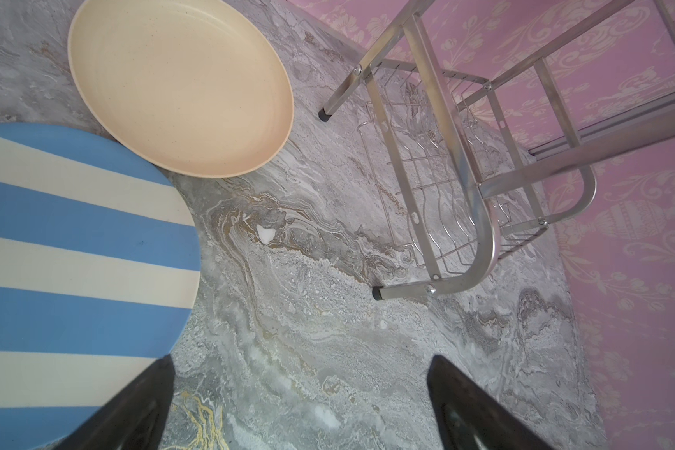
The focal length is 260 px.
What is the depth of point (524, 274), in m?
0.51
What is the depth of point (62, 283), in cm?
18.6
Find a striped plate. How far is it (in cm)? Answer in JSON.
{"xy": [66, 245], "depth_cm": 19.2}
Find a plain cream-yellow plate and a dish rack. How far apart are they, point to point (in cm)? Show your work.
Plain cream-yellow plate: pixel (183, 83), depth ≈ 26.8 cm
Dish rack: pixel (471, 199), depth ≈ 20.8 cm
Gap across the image ≈ 28.1 cm
Depth gap = 26.8 − 20.8 = 6.0 cm
Straight-line distance = √(gap across the image² + depth gap²) = √(28.1² + 6.0²) = 28.7 cm
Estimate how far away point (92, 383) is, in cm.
18.0
